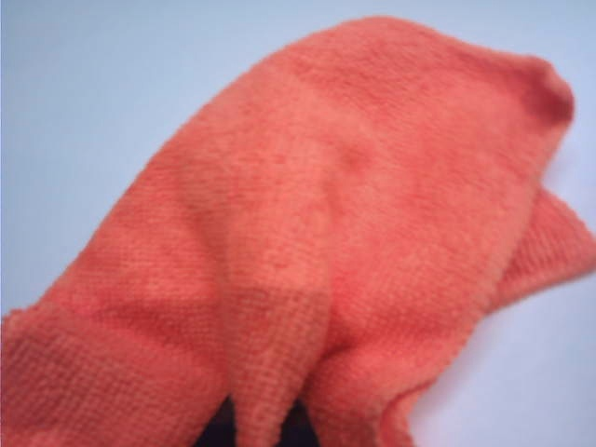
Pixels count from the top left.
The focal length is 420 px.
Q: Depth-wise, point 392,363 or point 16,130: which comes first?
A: Point 392,363.
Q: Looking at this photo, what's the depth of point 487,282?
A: Close to 106 mm.
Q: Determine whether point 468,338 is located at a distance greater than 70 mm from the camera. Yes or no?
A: yes
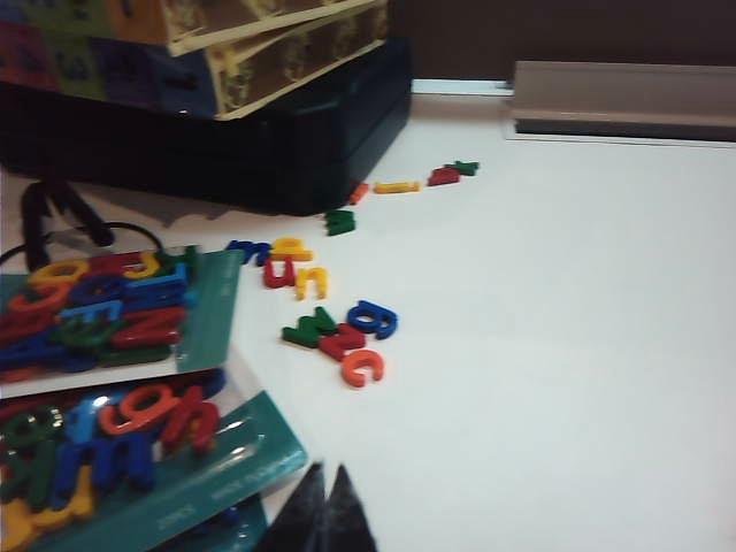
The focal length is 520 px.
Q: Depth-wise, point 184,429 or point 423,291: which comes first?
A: Point 184,429.
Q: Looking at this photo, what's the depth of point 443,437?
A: Close to 252 mm.
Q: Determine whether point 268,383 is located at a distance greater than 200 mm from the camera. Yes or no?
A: yes
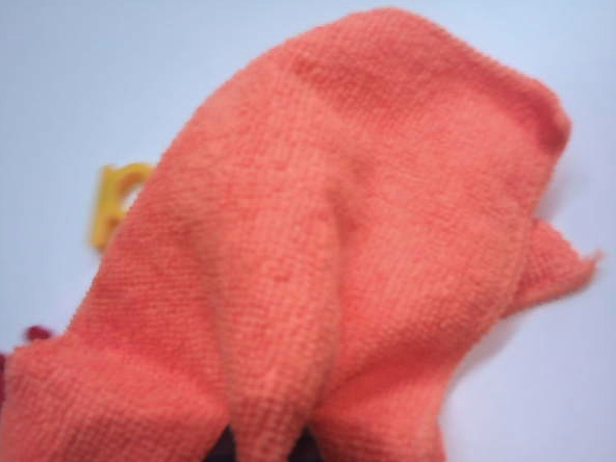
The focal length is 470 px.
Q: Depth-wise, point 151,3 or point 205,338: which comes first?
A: Point 205,338.
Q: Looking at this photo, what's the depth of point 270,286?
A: Close to 93 mm.
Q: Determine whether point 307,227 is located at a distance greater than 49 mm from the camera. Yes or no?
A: yes
